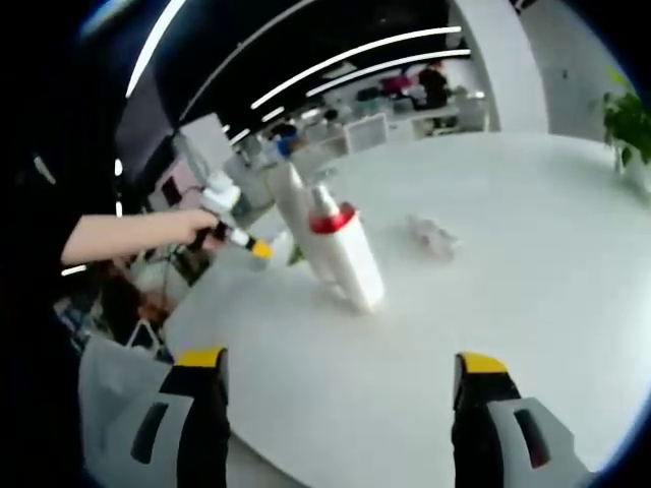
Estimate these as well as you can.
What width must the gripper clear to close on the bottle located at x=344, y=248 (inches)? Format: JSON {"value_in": 1.8}
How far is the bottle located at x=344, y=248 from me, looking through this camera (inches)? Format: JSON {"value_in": 7.9}
